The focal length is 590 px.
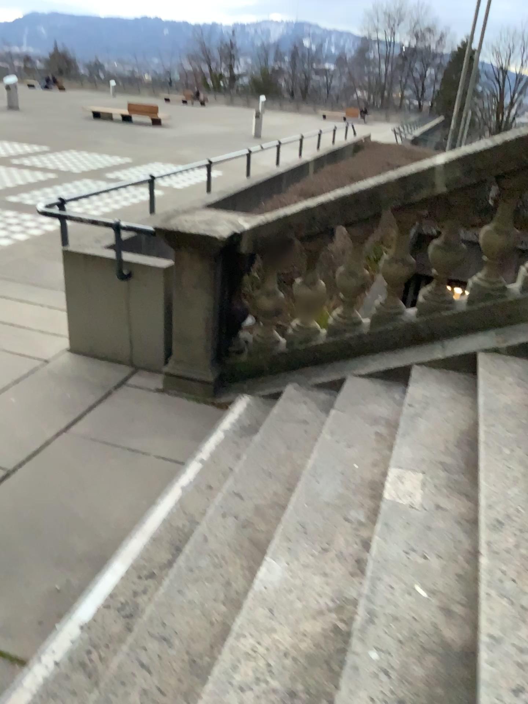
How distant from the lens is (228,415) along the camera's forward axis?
357 centimetres

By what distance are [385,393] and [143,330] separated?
5.80 feet

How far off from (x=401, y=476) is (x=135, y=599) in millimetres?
1123

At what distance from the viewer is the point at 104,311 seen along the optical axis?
13.5 ft

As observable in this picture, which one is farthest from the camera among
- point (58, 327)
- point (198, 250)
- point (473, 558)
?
point (58, 327)

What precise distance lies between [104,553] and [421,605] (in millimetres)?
1427

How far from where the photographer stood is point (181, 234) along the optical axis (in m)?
3.58

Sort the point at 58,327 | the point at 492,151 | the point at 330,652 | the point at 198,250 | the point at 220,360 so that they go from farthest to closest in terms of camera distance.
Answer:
the point at 58,327 → the point at 220,360 → the point at 198,250 → the point at 492,151 → the point at 330,652

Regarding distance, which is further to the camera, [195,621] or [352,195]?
[352,195]

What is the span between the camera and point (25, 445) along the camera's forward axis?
3262mm

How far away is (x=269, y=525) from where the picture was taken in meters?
2.42

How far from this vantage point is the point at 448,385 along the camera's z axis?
10.2 feet

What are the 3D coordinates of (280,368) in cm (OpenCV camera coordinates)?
(11, 16, 384)

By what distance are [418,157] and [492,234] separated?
22.9 inches

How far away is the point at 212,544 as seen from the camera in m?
2.31

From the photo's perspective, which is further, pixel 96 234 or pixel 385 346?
pixel 96 234

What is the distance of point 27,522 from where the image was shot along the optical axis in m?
2.73

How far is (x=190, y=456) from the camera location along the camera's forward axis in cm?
326

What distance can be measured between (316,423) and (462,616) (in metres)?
1.53

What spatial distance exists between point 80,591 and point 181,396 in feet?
5.56

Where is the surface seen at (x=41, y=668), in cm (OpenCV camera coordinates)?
(-74, 108, 196)

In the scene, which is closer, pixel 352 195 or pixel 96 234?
pixel 352 195

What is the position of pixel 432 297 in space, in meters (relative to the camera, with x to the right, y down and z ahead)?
(0.99, -0.28, 3.43)
